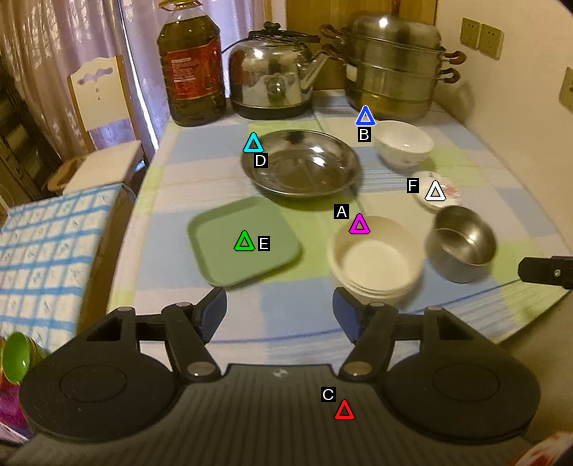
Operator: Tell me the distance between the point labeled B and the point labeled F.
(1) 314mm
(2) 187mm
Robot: 1
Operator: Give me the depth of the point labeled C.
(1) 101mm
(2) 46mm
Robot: 2
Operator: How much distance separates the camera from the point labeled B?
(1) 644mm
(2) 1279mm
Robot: 1
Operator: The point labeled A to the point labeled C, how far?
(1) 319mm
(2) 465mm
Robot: 1
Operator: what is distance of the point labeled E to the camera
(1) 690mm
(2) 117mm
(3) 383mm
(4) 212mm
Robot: 3
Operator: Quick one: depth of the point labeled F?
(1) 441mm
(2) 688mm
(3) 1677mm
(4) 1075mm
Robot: 1
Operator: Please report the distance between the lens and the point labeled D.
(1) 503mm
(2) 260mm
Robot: 1
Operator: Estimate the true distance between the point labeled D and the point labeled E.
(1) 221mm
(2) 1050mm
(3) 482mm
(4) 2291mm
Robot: 1
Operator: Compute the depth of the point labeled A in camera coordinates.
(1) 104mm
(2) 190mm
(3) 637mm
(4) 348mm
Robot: 4
